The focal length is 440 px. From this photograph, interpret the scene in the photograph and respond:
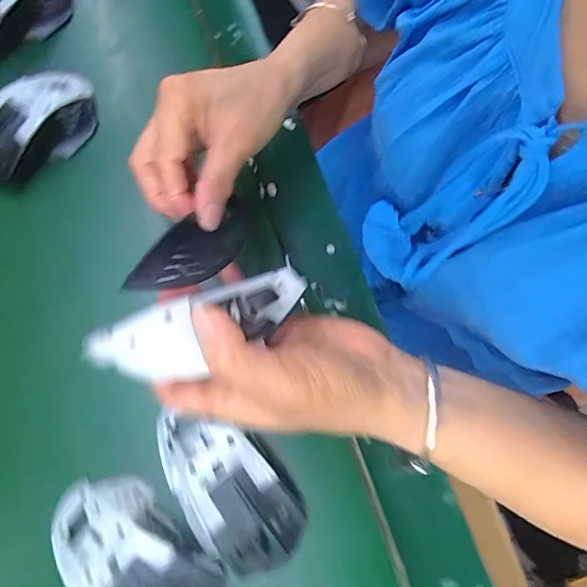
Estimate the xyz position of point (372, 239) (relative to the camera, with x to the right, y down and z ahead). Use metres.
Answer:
(0.055, -0.039, 0.314)

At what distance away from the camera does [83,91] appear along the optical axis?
13.59 inches

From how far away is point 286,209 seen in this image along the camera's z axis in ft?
1.159

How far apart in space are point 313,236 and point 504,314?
14.9cm

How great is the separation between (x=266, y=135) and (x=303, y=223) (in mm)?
99

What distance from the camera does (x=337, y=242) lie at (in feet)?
1.135

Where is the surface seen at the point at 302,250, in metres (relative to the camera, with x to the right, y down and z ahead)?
(0.006, -0.035, 0.347)

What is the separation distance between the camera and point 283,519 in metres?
0.291

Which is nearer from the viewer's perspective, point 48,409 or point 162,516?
point 162,516

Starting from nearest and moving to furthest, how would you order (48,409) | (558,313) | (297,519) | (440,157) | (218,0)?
(558,313)
(440,157)
(297,519)
(218,0)
(48,409)

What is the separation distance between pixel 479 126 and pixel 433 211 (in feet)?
0.185

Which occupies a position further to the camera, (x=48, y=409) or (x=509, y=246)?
(x=48, y=409)

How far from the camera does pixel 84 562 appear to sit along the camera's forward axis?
0.269 m

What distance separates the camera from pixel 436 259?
10.90 inches

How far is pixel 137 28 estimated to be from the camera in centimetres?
38.2

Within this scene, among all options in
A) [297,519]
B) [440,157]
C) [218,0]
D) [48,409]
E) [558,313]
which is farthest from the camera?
[48,409]

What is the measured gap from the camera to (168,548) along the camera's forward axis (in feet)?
0.892

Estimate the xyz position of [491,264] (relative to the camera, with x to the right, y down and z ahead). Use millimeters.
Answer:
(103, -17, 243)

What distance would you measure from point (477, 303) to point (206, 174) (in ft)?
0.555

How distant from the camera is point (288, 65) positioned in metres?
0.266

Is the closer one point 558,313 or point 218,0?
point 558,313

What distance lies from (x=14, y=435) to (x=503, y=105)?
0.480 metres

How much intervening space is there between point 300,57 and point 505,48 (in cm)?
12.2
